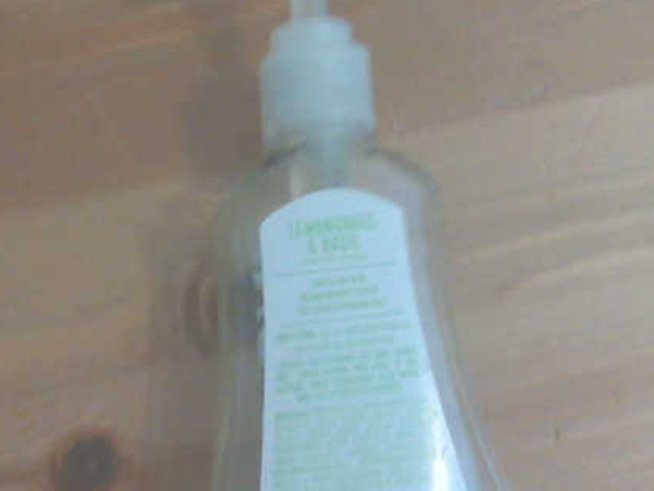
the point at <105, 176> or the sanitizer at <339, 358> nearer to camera
=> sanitizer at <339, 358>
What is the depth value of the point at <201, 212>, in inches? Roughly is fine.
=> 10
I want the one farther from the camera, the point at <400, 301> or the point at <187, 345>.
=> point at <187, 345>
What's the as-the-crow-flies distance from the point at <184, 305> to the sanitizer at <339, 358>, in inches? Roughly is fine.
=> 2
Is the point at <184, 305> out past 12 inches from the camera?
=> No
